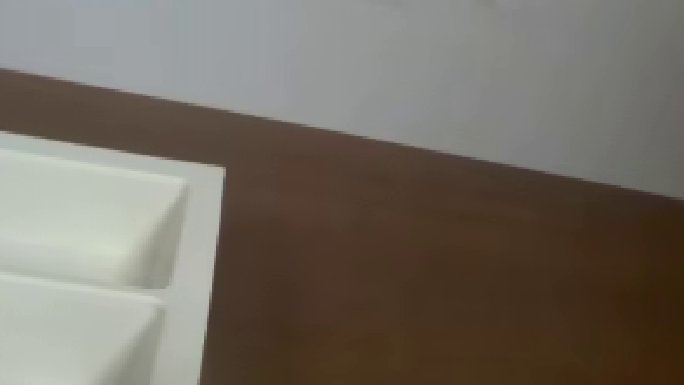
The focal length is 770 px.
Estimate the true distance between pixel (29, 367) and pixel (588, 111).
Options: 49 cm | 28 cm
49 cm
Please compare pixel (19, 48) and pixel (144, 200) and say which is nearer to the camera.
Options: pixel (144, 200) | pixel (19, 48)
pixel (144, 200)
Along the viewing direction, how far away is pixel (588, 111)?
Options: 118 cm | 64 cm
64 cm
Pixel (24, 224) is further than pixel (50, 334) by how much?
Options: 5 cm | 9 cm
9 cm
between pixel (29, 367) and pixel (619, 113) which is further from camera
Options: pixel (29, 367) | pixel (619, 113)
pixel (619, 113)
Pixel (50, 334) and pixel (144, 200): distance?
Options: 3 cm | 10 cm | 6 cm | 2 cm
10 cm
